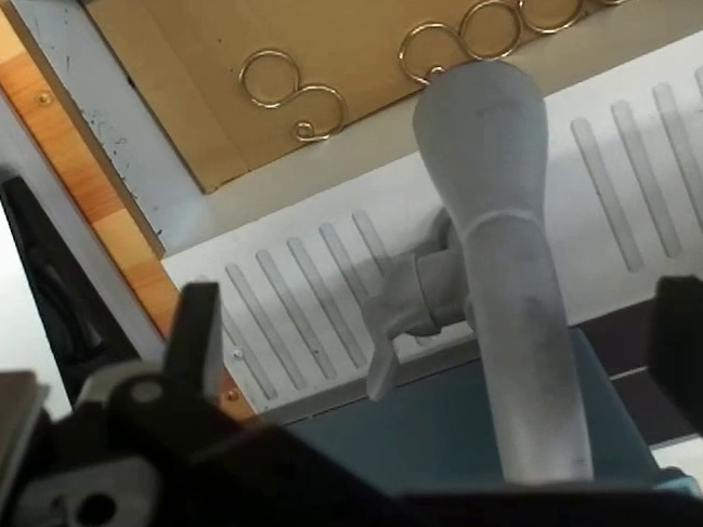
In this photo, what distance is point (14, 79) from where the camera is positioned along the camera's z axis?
387 millimetres

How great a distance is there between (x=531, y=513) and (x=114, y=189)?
14.25 inches

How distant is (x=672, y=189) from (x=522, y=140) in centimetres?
21.9

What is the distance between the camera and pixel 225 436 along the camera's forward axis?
9.7 cm

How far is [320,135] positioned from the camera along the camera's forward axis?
1.643ft

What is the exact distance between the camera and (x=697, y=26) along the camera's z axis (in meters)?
0.366

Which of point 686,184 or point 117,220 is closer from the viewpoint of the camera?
point 686,184

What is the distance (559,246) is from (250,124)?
8.13 inches

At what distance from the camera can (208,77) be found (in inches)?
18.87

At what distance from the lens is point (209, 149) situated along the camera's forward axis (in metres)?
0.508

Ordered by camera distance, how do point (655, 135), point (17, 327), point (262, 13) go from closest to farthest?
point (655, 135), point (17, 327), point (262, 13)

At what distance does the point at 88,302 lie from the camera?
428 millimetres

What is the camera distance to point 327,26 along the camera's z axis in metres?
0.463

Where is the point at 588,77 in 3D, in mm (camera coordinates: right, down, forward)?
(111, -88, 376)

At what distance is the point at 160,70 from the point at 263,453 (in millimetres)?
422

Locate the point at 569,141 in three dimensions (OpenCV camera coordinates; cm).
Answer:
(10.5, -6.0, 38.8)

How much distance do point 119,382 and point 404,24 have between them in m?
0.389

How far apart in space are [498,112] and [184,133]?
326mm

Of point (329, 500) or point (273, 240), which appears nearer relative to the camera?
point (329, 500)

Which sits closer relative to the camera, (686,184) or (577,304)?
(686,184)

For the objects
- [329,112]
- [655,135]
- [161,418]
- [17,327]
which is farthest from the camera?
[329,112]

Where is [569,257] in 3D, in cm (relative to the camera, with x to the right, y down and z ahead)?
(11.2, -0.4, 41.7)

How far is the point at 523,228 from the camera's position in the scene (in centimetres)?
18.8
